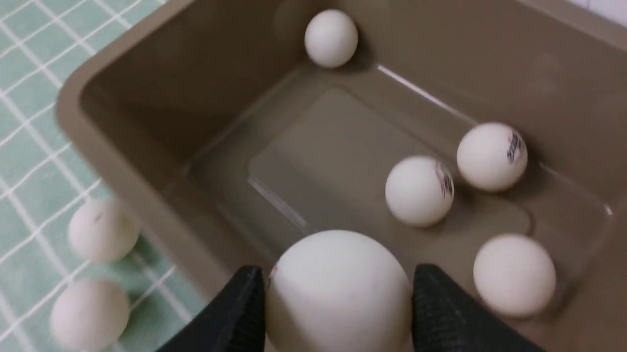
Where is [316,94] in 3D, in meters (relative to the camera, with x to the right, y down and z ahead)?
(-0.005, -0.071, 0.350)

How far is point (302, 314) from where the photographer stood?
100 millimetres

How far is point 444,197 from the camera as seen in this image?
26.7cm

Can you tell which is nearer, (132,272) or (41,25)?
(132,272)

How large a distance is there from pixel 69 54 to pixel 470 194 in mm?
362

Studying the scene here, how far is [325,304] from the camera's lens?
0.10 m

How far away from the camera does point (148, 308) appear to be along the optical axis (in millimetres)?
275

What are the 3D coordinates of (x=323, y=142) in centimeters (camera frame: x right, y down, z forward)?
(0.1, -3.1, 32.7)

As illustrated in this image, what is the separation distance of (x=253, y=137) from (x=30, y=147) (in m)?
0.18

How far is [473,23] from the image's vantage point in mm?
281

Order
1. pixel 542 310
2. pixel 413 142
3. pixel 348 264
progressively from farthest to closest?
pixel 413 142 → pixel 542 310 → pixel 348 264

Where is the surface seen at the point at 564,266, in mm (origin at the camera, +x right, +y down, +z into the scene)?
(143, 49, 265)

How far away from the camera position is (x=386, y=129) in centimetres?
32.7

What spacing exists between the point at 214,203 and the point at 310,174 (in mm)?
70

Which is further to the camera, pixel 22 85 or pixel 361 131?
pixel 22 85

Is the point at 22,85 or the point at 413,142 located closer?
the point at 413,142

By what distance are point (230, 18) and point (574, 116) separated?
22.8cm

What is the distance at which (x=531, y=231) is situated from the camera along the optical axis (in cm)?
27.9

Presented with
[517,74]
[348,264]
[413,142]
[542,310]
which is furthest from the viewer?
[413,142]

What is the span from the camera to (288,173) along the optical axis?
31.5cm

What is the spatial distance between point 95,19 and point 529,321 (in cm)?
43.7

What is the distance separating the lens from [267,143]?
1.083ft

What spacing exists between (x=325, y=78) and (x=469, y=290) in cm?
19.4
